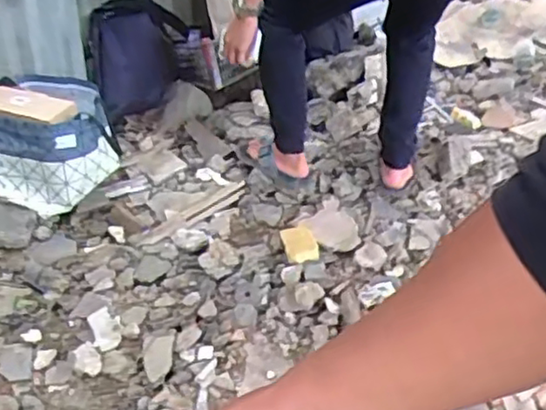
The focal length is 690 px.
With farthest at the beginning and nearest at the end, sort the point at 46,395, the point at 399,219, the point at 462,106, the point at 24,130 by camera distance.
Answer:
the point at 462,106
the point at 399,219
the point at 24,130
the point at 46,395

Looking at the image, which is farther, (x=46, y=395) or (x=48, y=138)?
(x=48, y=138)

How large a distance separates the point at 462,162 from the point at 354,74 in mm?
525

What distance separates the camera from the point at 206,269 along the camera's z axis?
1.549 m

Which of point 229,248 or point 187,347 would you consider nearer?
point 187,347

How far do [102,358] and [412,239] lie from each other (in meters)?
0.764

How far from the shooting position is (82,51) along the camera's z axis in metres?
1.837

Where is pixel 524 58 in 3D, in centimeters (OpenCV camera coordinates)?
(90.2, -52.3, 247.2)

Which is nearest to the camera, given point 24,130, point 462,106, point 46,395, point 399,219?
point 46,395

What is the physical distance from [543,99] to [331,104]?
27.30 inches

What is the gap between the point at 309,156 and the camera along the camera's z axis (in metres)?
1.907

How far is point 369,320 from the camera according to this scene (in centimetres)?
37.5

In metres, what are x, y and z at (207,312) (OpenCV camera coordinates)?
(-0.137, 0.226, 1.442)

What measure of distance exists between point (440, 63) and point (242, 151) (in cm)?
95.0

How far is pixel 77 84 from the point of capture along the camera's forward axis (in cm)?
168.6

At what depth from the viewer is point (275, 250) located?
161.6 centimetres

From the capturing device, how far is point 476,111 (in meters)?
2.144

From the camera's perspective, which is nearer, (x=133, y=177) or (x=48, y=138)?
(x=48, y=138)

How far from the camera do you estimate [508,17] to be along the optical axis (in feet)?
9.008

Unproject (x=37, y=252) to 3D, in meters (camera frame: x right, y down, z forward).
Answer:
(-0.542, 0.109, 1.570)

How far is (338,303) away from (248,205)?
1.210 feet

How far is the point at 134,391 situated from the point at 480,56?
5.857 ft

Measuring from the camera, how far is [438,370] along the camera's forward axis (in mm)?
342
